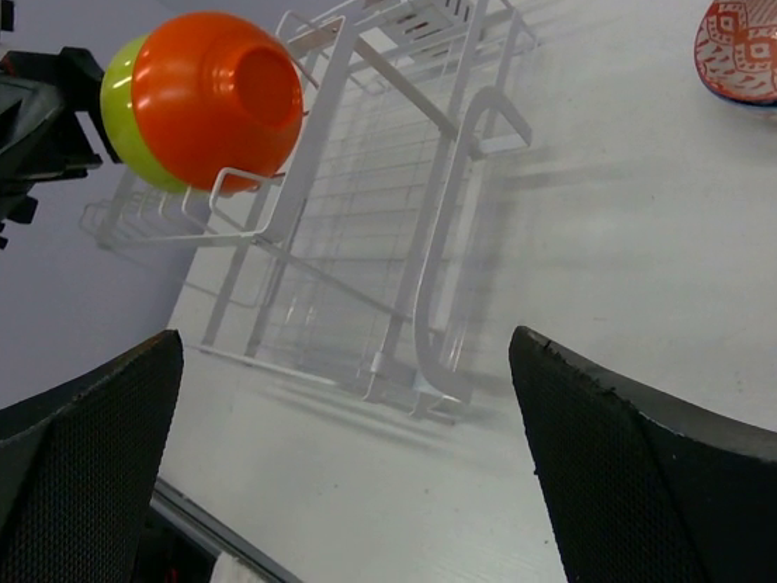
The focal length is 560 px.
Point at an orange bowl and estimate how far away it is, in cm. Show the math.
Location: (222, 99)
Edges: (135, 117), (299, 78)
Apparent span = sqrt((299 - 135)^2 + (117 - 78)^2) = 169 px
True span ≈ 9.6 cm
Depth = focal length * true span / apparent span = 560 * 9.6 / 169 = 31.8 cm
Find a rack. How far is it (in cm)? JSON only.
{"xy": [370, 218], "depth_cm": 64.7}
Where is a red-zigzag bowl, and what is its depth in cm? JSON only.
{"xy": [749, 28], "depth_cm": 37.0}
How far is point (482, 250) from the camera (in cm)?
50.9
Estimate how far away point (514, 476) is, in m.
0.403
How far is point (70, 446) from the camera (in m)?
0.087
